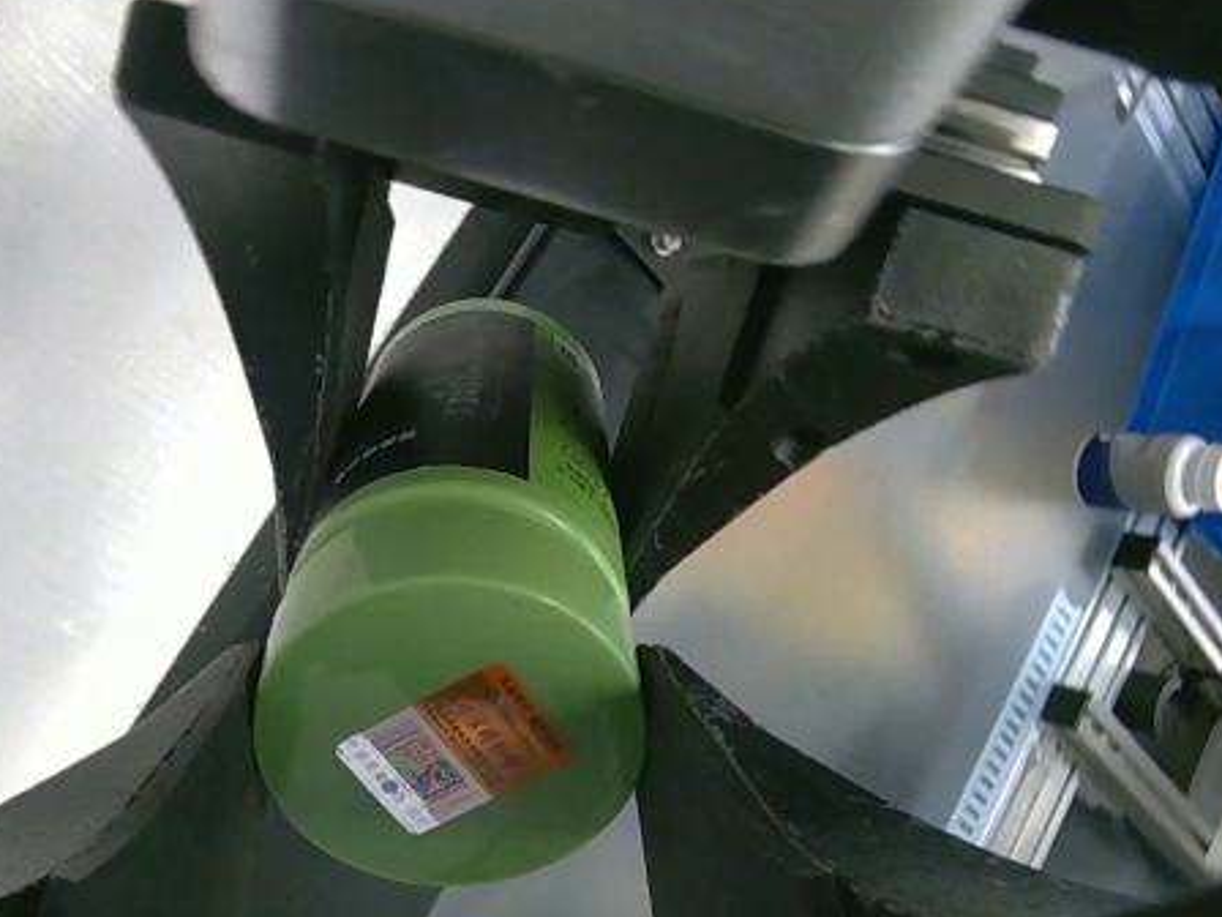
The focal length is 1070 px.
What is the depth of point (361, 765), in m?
0.137
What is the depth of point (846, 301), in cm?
11.5
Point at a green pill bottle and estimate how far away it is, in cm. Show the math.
Pixel: (445, 700)
Opposite edges: (277, 616), (624, 573)
Apparent size = √((624 - 277)² + (616 - 573)²) = 350 px
Physical size ≈ 4.6 cm
Depth = focal length × physical size / apparent size = 1070 × 4.6 / 350 = 14.1 cm
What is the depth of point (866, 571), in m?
0.616
